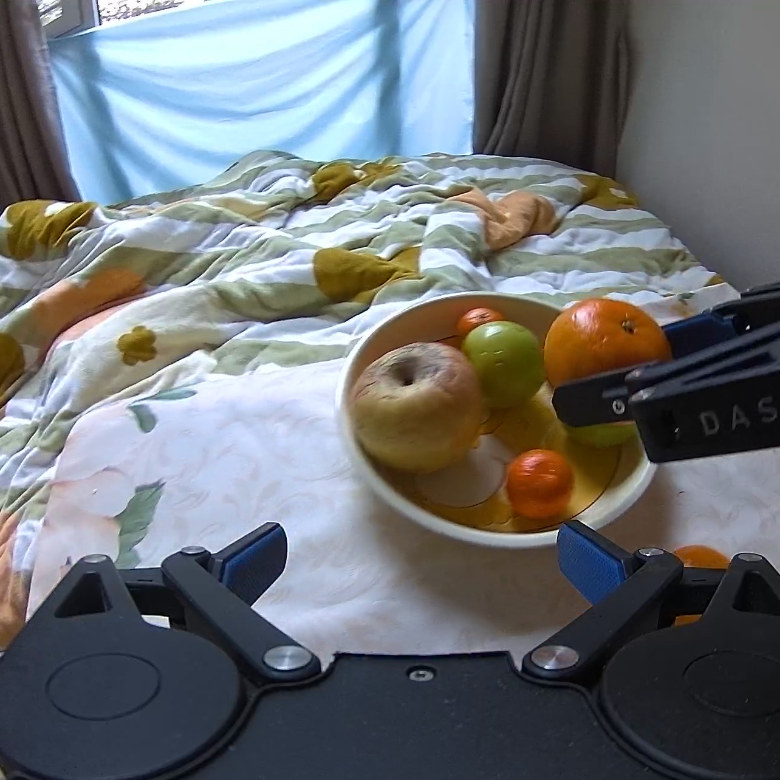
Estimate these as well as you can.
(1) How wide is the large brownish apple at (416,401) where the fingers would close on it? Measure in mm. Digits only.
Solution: 67
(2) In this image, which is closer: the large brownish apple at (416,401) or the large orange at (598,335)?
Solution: large orange
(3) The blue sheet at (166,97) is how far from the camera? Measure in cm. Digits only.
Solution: 91.1
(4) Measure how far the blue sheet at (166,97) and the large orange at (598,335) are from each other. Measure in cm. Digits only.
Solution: 144.6
